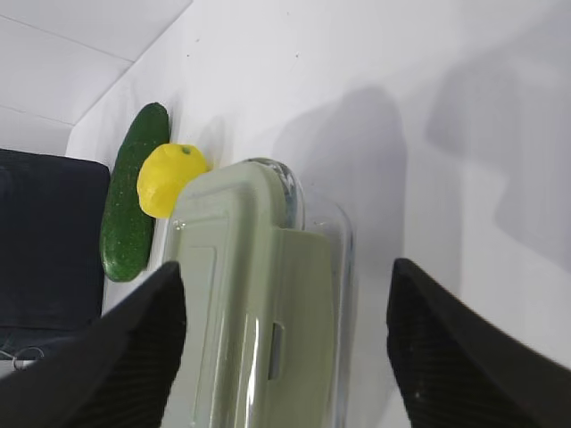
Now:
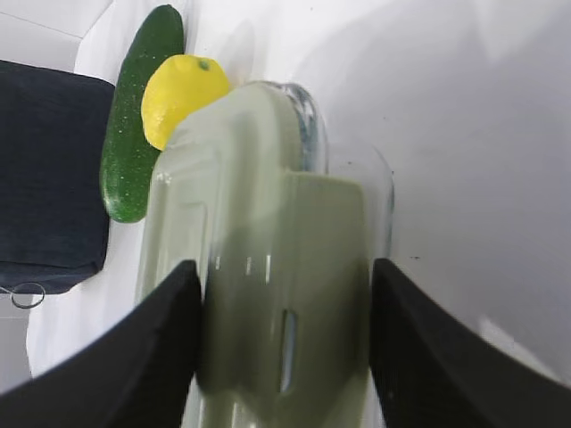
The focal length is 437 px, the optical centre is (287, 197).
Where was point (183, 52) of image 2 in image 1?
[169, 139]
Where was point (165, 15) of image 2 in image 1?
[154, 111]
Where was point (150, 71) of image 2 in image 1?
[143, 156]
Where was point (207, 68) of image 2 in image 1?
[189, 152]
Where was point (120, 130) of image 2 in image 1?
[117, 203]
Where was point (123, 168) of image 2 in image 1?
[120, 235]
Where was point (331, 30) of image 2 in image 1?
[276, 124]
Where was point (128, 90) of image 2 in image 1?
[123, 171]
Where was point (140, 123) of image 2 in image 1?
[135, 197]
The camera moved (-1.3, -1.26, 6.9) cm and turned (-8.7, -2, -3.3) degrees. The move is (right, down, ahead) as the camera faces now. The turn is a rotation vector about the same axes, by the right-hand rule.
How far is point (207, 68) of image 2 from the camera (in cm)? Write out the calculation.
In image 1: (189, 152)
Lens distortion: small
Corrected for the turn = (189, 152) rotated by (8.7, 2, 3.3) degrees = (207, 79)
Shift in y = 79 − 68 = 11 px
Pixels from centre = 79 − 197 = -118 px
Depth = (focal length × move down − pixels from centre × move ahead) / shift = (437 × (-1.26) − (-118) × 6.9) / 11 = (-550.62 − (-814.2)) / 11 = 263.58 / 11 = 24.0 cm
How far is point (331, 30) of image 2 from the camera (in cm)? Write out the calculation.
In image 1: (276, 124)
Lens distortion: small
Corrected for the turn = (276, 124) rotated by (8.7, 2, 3.3) degrees = (297, 53)
Shift in x = 297 − 331 = -34 px
Pixels from centre = 297 − 287 = 10 px
Depth = (focal length × move right − pixels from centre × move ahead) / shift = (437 × (-1.3) − 10 × 6.9) / (-34) = (-568.1 − 69) / (-34) = -637.1 / (-34) = 18.7 cm
